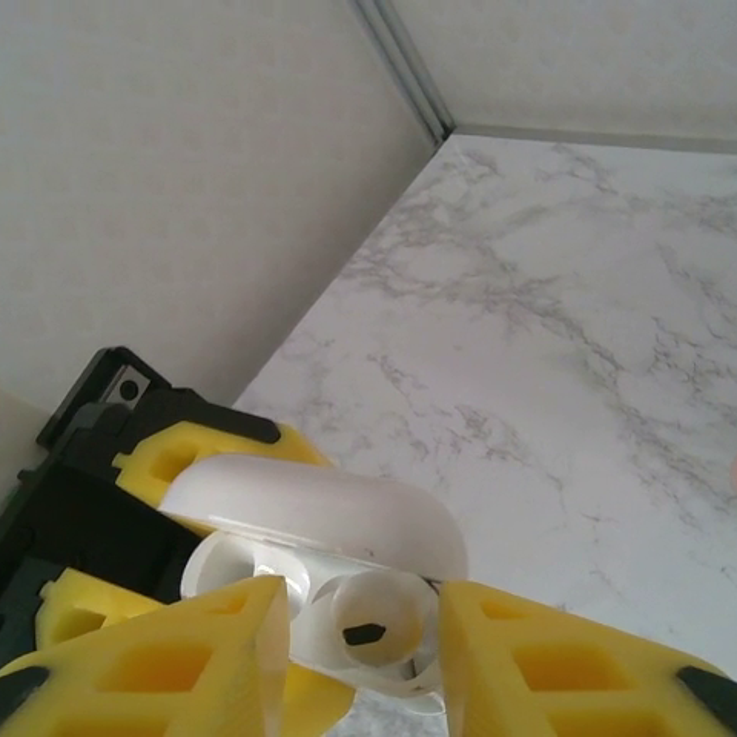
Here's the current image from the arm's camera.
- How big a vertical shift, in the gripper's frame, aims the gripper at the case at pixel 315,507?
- 1cm up
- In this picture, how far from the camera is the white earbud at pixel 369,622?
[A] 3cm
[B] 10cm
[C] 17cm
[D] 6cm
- [B]
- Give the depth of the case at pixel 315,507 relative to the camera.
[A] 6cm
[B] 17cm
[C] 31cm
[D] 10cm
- [D]
